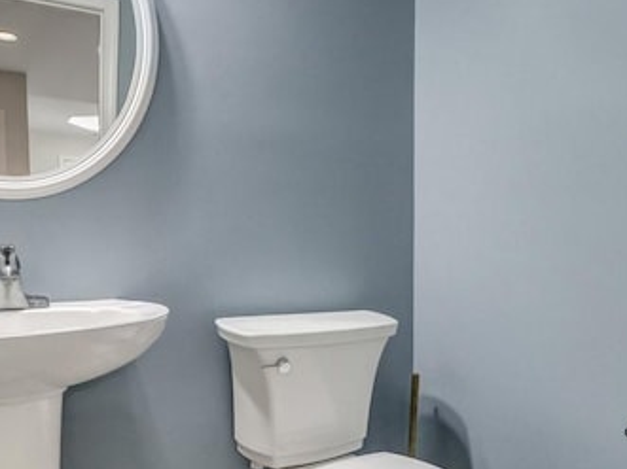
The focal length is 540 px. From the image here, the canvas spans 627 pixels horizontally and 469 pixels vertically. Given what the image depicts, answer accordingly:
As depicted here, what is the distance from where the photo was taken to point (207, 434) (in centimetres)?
149

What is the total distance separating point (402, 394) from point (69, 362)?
1.08 metres

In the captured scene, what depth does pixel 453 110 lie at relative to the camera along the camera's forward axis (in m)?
1.64

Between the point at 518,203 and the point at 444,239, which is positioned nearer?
the point at 518,203

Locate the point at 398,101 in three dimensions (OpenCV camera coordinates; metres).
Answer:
(0.29, -0.44, 1.78)

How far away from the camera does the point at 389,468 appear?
1.26 metres

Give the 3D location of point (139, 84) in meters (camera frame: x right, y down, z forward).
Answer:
(-0.42, -0.37, 1.42)

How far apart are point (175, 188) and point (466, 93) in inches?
34.5

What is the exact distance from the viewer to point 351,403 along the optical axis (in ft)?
4.75

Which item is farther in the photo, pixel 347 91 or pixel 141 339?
pixel 347 91

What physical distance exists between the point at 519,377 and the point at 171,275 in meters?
0.95

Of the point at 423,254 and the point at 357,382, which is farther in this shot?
the point at 423,254

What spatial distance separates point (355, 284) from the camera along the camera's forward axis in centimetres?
170

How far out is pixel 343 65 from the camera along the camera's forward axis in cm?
168

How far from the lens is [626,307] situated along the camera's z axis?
3.69ft

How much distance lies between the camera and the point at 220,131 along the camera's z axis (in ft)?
4.98

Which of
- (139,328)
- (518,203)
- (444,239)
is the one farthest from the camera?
(444,239)

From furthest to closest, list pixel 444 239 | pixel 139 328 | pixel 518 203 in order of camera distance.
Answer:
1. pixel 444 239
2. pixel 518 203
3. pixel 139 328

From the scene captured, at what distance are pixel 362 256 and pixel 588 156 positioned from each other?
2.43 ft

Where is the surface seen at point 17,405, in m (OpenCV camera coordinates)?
(-0.56, 0.33, 1.11)

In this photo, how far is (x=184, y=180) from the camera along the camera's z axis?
4.84 feet

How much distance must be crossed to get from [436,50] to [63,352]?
1350 millimetres

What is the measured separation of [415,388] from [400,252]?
443 mm
